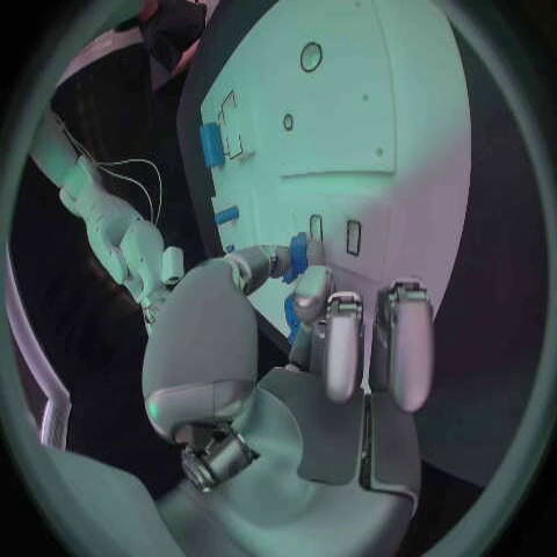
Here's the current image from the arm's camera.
<question>Work out how far the spot at (288, 163) is from the camera's viewpoint. Report lengths in millimeters.</question>
<answer>134 mm.</answer>
<question>Identify the one closer to the camera: the spot at (289, 201) or the spot at (250, 205).</question>
<answer>The spot at (289, 201).</answer>
<question>I'd like the distance from the camera to the spot at (413, 233). Report lengths in millimeters.</question>
<answer>85 mm.</answer>
<question>Which is more close to camera, the spot at (316, 231) or the spot at (412, 192)?</question>
<answer>The spot at (412, 192).</answer>
<question>What's the straight distance from the spot at (412, 192) over to the spot at (289, 201) in millimeters?</question>
<answer>113 mm.</answer>
<question>From where this photo was taken, how far away is the spot at (311, 173) in millimeters?</question>
<answer>126 mm.</answer>
<question>Let me check the distance from the spot at (311, 173) to the spot at (316, 231). Report lengths in millimeters.</question>
<answer>43 mm.</answer>
